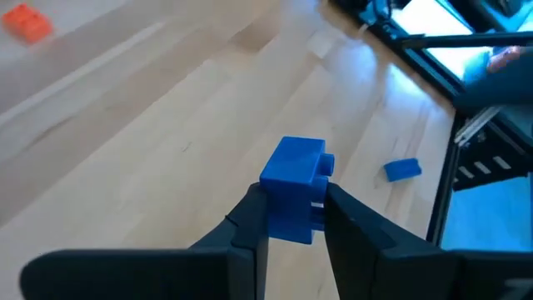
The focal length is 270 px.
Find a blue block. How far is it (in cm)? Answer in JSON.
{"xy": [298, 167], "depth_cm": 11.1}
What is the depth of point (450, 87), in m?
0.659
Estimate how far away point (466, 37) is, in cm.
57.1
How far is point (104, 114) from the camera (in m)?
0.330
